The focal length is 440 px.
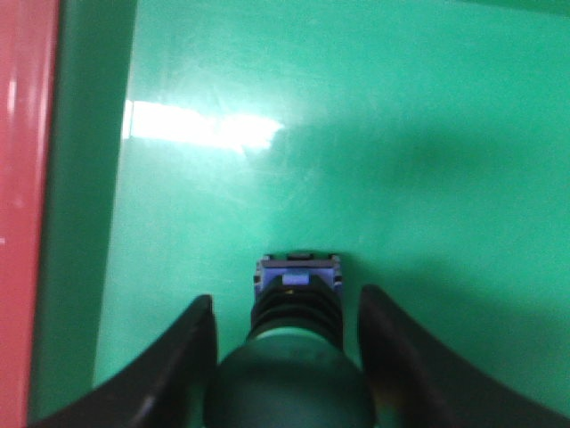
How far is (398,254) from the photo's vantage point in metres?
0.17

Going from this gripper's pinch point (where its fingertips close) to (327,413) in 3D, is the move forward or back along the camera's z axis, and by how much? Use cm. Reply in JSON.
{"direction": "back", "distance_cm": 3.6}

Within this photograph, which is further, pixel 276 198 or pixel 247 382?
pixel 276 198

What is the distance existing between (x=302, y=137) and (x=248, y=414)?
0.357ft

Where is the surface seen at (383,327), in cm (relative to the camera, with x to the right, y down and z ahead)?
(2.1, 2.6, 9.3)

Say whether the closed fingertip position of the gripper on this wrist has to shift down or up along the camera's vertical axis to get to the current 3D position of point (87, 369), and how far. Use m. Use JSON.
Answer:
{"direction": "down", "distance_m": 0.036}

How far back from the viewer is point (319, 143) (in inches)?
6.67

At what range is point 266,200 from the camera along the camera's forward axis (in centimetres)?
17.2

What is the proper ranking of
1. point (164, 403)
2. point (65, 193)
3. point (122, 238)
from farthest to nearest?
point (122, 238) > point (65, 193) > point (164, 403)

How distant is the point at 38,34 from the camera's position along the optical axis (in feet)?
0.46

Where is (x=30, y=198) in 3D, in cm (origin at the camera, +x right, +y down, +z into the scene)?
(-8.3, -0.2, 14.6)

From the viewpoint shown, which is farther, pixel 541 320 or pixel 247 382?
pixel 541 320

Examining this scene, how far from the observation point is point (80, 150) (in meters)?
0.16

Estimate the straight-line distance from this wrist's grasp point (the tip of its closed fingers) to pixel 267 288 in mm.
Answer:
23

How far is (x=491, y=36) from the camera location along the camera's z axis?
0.16 metres

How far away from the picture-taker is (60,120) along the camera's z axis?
0.15 m

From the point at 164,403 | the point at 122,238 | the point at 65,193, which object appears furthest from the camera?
the point at 122,238

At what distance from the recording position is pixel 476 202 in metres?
0.17

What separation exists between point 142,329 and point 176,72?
104 millimetres

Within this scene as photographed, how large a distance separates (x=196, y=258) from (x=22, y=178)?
66mm

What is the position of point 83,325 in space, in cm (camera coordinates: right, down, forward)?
(-7.8, 4.8, 17.4)

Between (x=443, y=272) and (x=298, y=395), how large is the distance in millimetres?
107

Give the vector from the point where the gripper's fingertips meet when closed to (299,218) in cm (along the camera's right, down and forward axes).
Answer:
(0.4, -2.6, 5.6)

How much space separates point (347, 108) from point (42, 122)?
0.347 ft

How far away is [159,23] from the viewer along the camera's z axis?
6.49 inches

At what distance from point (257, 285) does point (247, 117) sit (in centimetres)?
6.4

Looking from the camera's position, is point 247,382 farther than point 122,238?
No
